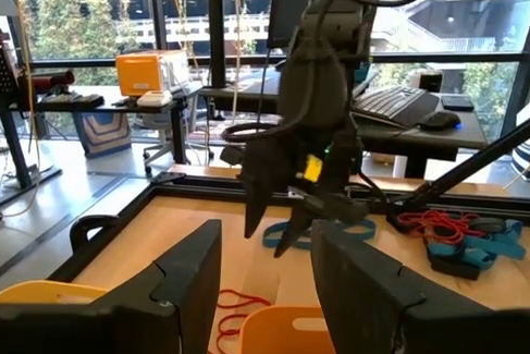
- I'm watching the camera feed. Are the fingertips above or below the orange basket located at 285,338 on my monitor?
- above
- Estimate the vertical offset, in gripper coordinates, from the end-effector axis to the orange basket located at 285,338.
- down: 21 cm
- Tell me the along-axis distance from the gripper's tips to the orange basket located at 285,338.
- roughly 16 cm
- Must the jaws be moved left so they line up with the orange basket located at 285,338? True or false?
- false
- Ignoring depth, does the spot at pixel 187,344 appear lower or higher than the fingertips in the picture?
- lower
